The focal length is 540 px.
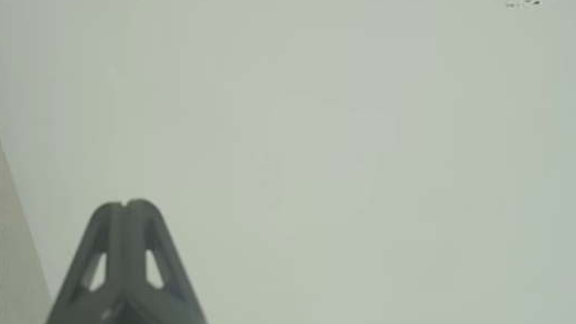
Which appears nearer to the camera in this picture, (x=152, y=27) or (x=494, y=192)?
(x=152, y=27)

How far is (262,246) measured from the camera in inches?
29.10

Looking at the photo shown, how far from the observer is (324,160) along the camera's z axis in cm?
68.0

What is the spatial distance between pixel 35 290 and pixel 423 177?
490 millimetres

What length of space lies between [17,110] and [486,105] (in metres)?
0.531

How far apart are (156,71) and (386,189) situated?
0.326 m

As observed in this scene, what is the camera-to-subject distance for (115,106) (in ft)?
1.928

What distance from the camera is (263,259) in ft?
2.463

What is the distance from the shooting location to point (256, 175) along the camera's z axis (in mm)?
675

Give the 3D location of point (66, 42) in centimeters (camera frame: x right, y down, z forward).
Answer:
(-22.9, -12.8, 53.8)

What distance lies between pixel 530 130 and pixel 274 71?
31.1cm

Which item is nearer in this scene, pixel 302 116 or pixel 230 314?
pixel 302 116

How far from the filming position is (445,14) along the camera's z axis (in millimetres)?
611

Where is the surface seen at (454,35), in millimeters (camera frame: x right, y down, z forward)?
(168, -132, 625)

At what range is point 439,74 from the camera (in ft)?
2.123

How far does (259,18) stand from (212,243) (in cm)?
30.5

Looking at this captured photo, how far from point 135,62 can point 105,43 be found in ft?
0.123

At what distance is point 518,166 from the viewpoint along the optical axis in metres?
0.730

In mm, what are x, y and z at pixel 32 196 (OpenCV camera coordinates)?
(-315, 42, 628)

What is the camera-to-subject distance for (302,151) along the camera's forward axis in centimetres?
66.7
